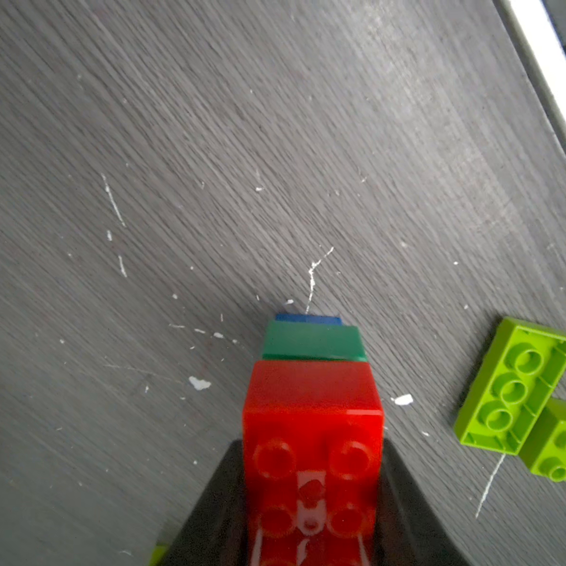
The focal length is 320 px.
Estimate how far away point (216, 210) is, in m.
0.139
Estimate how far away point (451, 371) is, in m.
0.165
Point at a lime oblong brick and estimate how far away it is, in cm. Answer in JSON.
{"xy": [531, 351], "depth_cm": 15.3}
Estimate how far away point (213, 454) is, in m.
0.179
